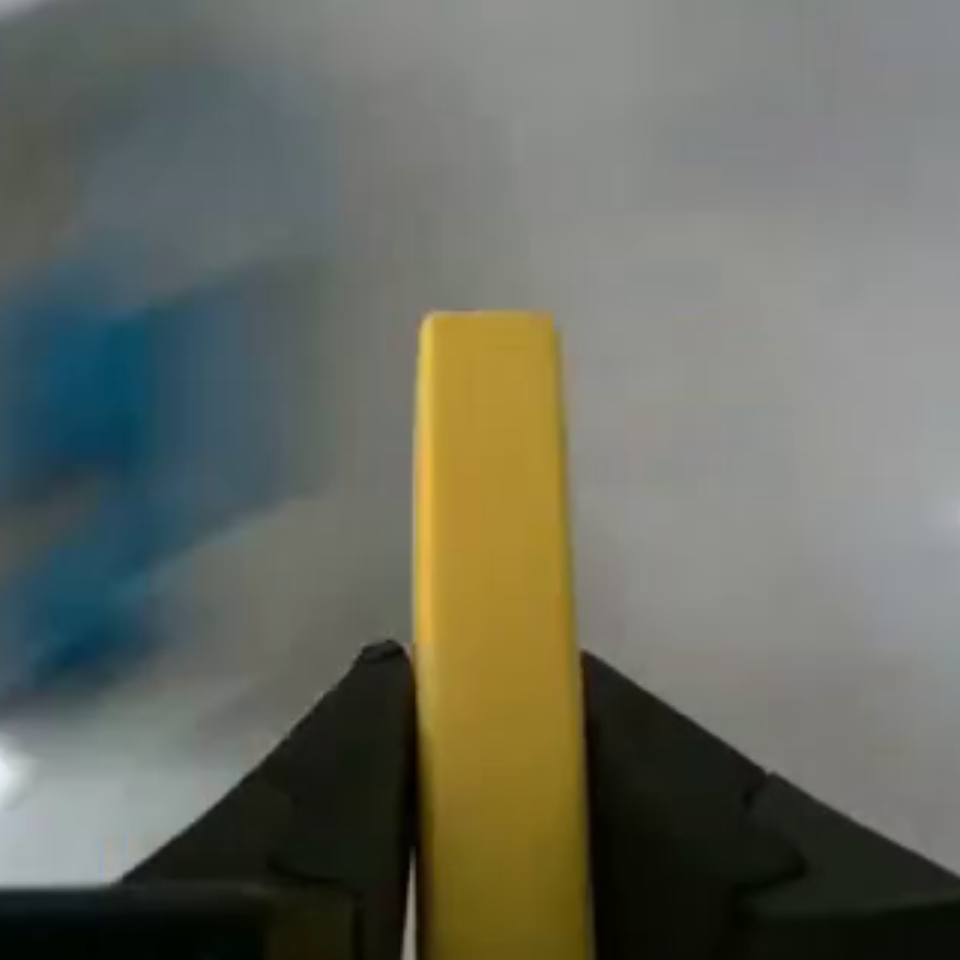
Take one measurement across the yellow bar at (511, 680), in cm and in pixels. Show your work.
Real span ≈ 1.4 cm
Edges: (417, 682), (579, 679)
Span in pixels = √((579 - 417)² + (682 - 679)²) = 162 px
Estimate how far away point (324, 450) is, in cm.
24.7
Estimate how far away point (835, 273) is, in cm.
20.8
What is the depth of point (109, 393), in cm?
27.6
